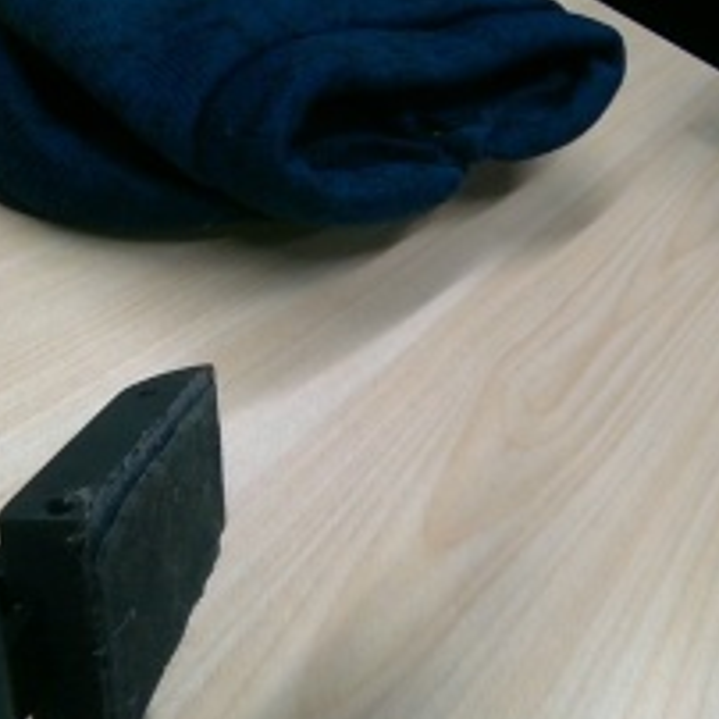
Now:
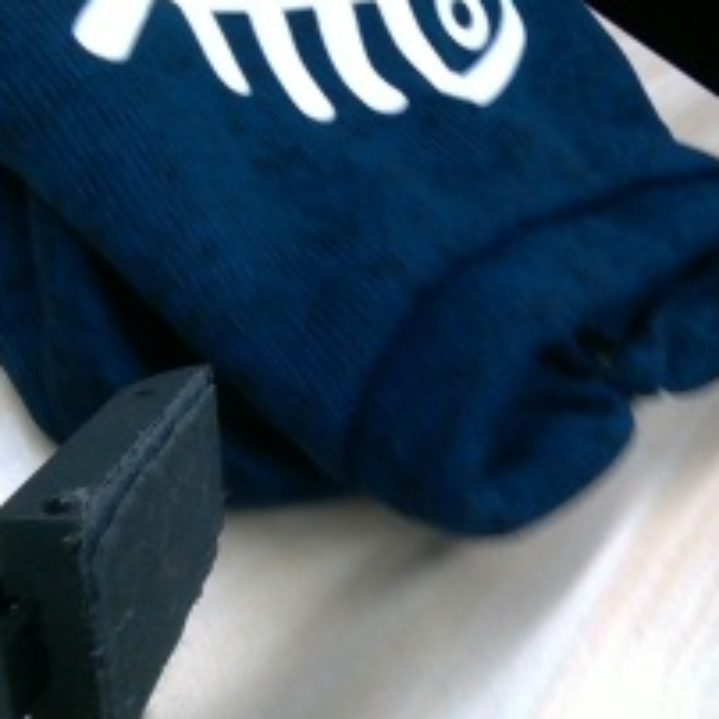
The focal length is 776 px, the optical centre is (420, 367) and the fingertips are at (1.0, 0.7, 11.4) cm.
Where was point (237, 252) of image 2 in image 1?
[109, 12]
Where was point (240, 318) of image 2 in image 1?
[109, 54]
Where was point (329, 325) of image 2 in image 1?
[180, 60]
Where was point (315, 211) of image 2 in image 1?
out of view
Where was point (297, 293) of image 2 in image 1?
[156, 43]
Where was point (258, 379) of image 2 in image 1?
[125, 97]
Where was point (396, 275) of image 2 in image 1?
[235, 31]
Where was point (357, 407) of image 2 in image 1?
[199, 111]
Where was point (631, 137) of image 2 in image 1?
out of view
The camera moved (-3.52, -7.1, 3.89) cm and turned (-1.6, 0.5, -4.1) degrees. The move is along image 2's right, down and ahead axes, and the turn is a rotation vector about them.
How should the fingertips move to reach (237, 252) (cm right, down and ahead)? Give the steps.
Same point in image 1: (109, 12)
Lens distortion: small
Corrected for the turn = (109, 12) rotated by (1.6, -0.5, 4.1) degrees = (124, -38)
Parallax in y = -38 − 252 = -290 px
Pixels from centre = -38 − 367 = -405 px
Depth = (focal length × move down − pixels from centre × move ahead) ÷ parallax = (776 × (-7.1) − (-405) × 3.89) ÷ (-290) = (-5509.6 − (-1575.45)) ÷ (-290) = -3934.15 ÷ (-290) = 13.6 cm
Right of the camera = (x − centre x) × depth ÷ focal length = (237 − 420) × 13.6 ÷ 776 = -3.2 cm
Down from the camera = (y − centre y) × depth ÷ focal length = (252 − 367) × 13.6 ÷ 776 = -2.0 cm
From the fingertips = (right, down, depth) − fingertips = (-3.2, -2.0, 13.6) − (1.0, 0.7, 11.4) = (-4.2, -2.7, 2.2) cm
Would closing now pinch that exact spot? no
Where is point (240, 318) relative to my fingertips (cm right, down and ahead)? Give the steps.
Same point in image 1: (109, 54)
Lens distortion: small
Corrected for the turn = (109, 54) rotated by (1.6, -0.5, 4.1) degrees = (122, 5)
Parallax in y = 5 − 318 = -313 px
Pixels from centre = 5 − 367 = -362 px
Depth = (focal length × move down − pixels from centre × move ahead) ÷ parallax = (776 × (-7.1) − (-362) × 3.89) ÷ (-313) = (-5509.6 − (-1408.18)) ÷ (-313) = -4101.42 ÷ (-313) = 13.1 cm
Right of the camera = (x − centre x) × depth ÷ focal length = (240 − 420) × 13.1 ÷ 776 = -3.0 cm
Down from the camera = (y − centre y) × depth ÷ focal length = (318 − 367) × 13.1 ÷ 776 = -0.8 cm
From the fingertips = (right, down, depth) − fingertips = (-3.0, -0.8, 13.1) − (1.0, 0.7, 11.4) = (-4.0, -1.5, 1.7) cm
Would closing now pinch that exact spot? no
